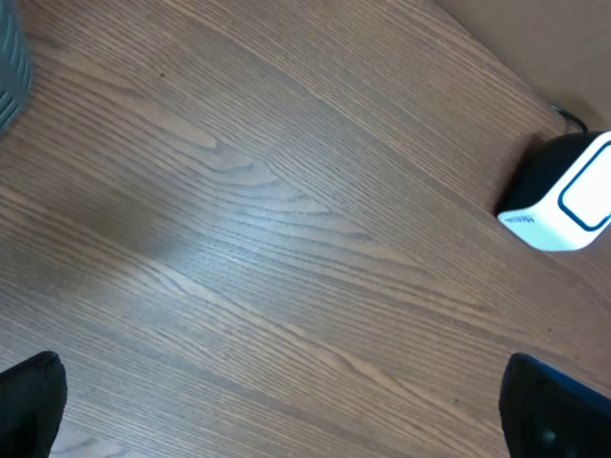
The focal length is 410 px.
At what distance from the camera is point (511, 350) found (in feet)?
1.726

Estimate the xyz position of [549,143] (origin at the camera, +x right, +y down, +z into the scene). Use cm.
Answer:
(27.9, -9.9, 49.3)

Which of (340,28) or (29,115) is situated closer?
(29,115)

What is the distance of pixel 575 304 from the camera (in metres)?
0.564

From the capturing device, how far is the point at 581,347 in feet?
1.879

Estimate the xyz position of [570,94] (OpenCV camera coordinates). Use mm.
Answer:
(307, -156, 499)

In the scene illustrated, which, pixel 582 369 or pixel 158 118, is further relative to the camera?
pixel 582 369

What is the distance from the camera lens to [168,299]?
14.42 inches

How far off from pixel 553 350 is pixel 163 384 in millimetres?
486

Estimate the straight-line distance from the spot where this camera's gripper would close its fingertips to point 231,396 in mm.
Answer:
332

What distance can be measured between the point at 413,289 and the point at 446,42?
0.273 metres

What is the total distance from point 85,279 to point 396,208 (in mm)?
312

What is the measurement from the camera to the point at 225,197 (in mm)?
380

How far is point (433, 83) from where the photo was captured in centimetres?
45.8

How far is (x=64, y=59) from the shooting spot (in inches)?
12.72

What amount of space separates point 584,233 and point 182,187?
42.7cm

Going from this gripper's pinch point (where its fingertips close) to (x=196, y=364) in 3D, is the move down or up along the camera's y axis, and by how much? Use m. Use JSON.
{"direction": "down", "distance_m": 0.093}

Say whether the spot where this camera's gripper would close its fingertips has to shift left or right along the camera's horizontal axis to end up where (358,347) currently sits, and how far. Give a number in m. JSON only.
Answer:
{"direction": "right", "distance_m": 0.063}

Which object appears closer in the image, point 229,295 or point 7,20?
point 7,20

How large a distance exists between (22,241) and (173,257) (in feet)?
0.399

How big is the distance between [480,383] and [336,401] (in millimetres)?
192

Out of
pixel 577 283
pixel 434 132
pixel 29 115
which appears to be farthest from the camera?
pixel 577 283

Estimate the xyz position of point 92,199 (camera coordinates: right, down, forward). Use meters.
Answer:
(-0.180, -0.025, 0.337)

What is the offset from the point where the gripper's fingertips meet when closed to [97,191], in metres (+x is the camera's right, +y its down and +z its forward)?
(-0.169, -0.066, 0.244)

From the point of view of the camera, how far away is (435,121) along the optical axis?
0.463 meters

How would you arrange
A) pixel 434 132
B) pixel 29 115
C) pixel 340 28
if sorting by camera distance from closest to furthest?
pixel 29 115
pixel 340 28
pixel 434 132

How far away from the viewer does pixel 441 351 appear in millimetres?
486
